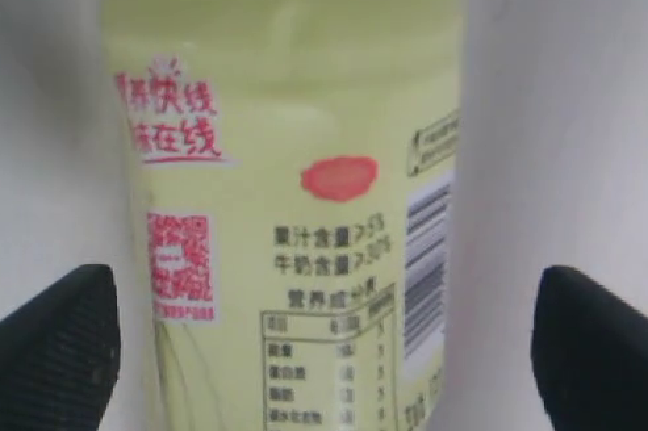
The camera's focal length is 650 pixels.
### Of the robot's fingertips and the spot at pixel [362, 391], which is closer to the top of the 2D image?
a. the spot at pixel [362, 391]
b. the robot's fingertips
b

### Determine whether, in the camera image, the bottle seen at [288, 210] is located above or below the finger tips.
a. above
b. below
a

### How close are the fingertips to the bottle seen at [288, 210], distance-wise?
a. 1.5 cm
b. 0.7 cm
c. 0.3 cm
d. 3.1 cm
d

